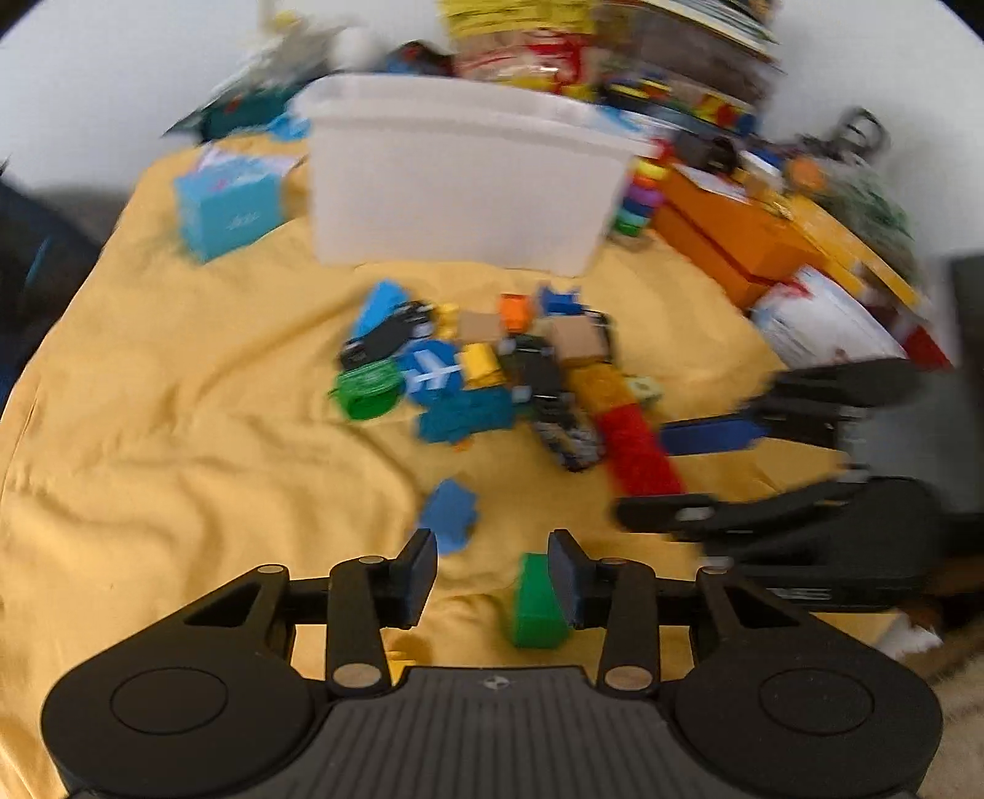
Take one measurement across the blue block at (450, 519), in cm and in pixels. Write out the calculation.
Real span ≈ 2.6 cm
Edges: (423, 506), (471, 530)
Span in the image = √((471 − 423)² + (530 − 506)²) = 54 px
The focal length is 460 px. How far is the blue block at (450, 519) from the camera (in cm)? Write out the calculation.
Distance from the camera = focal length × real span ÷ span in the image = 460 × 2.6 ÷ 54 = 22.1 cm
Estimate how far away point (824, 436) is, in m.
0.163
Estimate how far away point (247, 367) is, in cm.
25.3
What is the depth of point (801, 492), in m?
0.137
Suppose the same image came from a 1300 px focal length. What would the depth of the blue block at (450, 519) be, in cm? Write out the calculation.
Distance from the camera = focal length × real span ÷ span in the image = 1300 × 2.6 ÷ 54 = 62.6 cm
